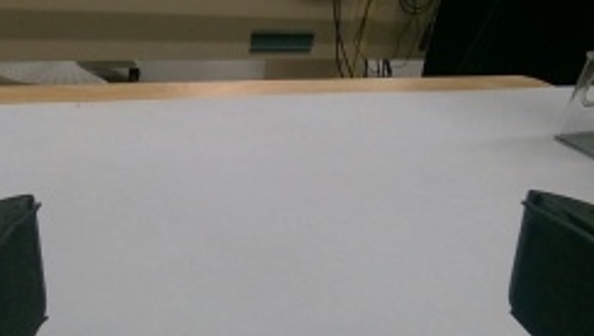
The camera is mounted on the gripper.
What's the distance from my viewpoint to the surface at (514, 71)? Measure in cm. -> About 156 cm.
which one is more distant the surface at (344, 57) or the surface at (490, 266) -> The surface at (344, 57).
what is distance of the surface at (510, 62) to the camera
Measure in cm. -> About 155 cm.
In this picture, how far from the camera is the surface at (400, 200)? Measure in cm. -> About 33 cm.
I want to know how far the surface at (490, 266) is from the surface at (30, 15). Measure in cm. -> About 132 cm.
Estimate the camera's range to the surface at (30, 15). Measure in cm. -> About 127 cm.
Tell me the distance from the viewpoint to the surface at (322, 303). Measure in cm. -> About 23 cm.
Judging from the image, how far is the surface at (510, 62) from the surface at (344, 57)? Measure in cm. -> About 48 cm.
